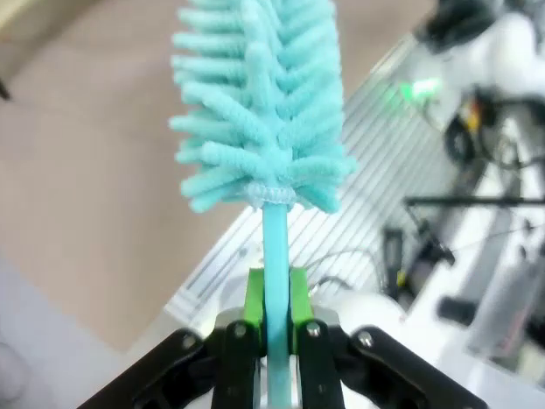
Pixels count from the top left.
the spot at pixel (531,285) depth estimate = 70 centimeters
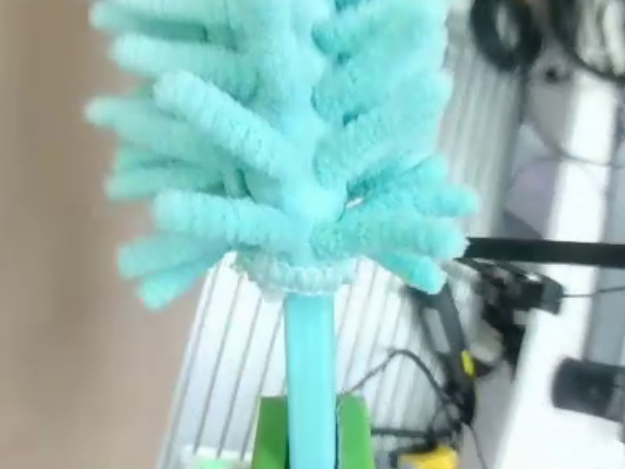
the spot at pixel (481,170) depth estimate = 86 centimeters
